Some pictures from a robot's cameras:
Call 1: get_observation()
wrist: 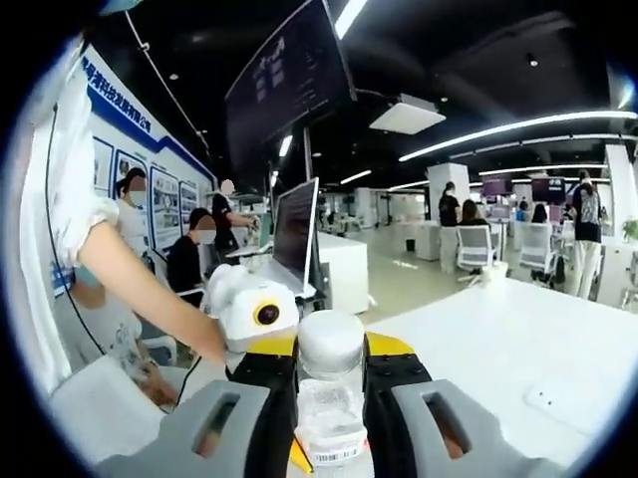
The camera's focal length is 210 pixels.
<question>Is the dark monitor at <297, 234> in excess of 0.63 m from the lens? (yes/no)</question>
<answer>no</answer>
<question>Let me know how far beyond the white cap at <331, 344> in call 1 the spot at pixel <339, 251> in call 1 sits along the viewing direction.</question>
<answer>approximately 1.81 m</answer>
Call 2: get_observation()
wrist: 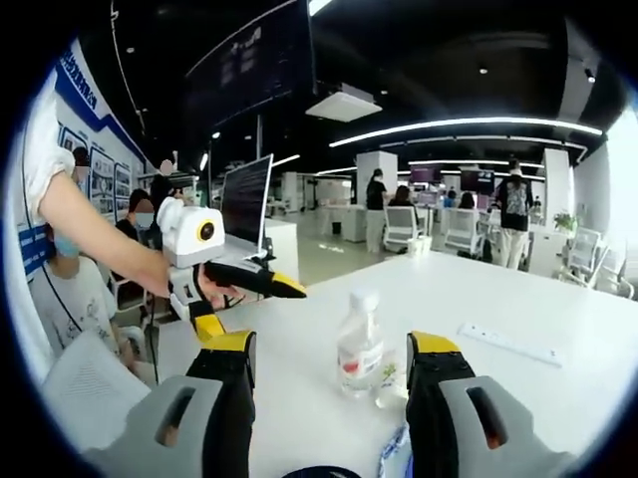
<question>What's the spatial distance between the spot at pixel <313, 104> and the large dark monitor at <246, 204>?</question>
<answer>approximately 3.11 m</answer>
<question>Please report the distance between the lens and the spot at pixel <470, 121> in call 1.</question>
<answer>approximately 2.75 m</answer>
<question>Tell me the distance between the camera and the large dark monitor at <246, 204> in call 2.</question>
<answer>approximately 0.54 m</answer>
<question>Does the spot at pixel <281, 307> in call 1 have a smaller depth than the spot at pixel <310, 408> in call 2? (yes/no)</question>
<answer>yes</answer>
